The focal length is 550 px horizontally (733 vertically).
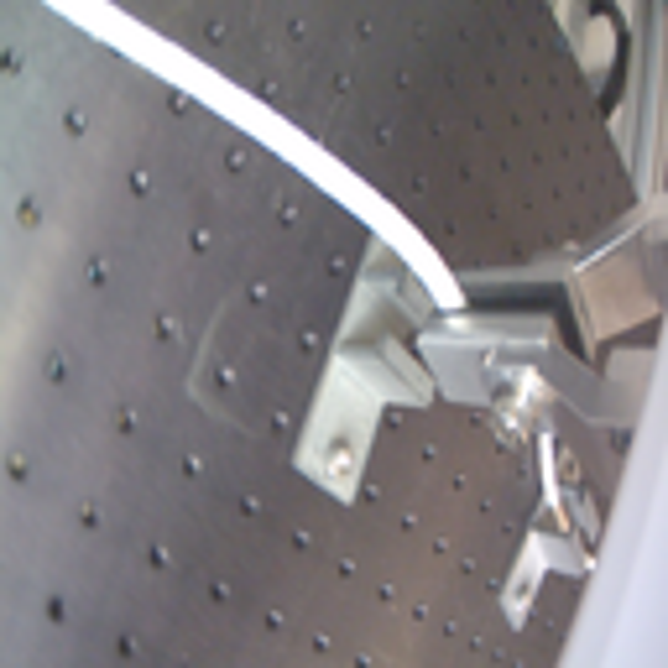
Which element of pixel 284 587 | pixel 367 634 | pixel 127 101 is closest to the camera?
pixel 127 101

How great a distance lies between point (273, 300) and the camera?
0.188 metres

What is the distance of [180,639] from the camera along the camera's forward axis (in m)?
0.165

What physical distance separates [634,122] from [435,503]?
413 mm

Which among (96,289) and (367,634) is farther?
(367,634)

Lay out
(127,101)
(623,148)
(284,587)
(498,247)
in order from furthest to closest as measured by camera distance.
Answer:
(623,148) > (498,247) > (284,587) > (127,101)

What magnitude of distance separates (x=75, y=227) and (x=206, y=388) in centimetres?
5.6

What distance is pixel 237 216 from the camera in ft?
0.589

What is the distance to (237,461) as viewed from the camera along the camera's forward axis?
0.587 feet

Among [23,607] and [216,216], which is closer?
[23,607]

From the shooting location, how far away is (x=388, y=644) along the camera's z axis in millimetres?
221

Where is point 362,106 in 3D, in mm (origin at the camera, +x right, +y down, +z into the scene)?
(13, -68, 213)

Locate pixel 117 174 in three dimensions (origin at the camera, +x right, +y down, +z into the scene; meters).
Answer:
(-0.064, -0.036, 0.155)

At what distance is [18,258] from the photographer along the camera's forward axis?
0.137m

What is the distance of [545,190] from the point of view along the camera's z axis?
0.975 ft

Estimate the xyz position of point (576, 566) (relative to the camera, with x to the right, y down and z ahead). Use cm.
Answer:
(13.7, 9.7, 27.4)

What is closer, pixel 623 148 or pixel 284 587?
pixel 284 587

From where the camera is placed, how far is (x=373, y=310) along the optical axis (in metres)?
0.211

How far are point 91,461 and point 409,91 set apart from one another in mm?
170

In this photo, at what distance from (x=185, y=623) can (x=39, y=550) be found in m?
0.052

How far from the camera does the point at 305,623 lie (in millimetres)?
195

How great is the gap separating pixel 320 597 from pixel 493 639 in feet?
0.403

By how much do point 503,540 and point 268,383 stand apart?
156 millimetres
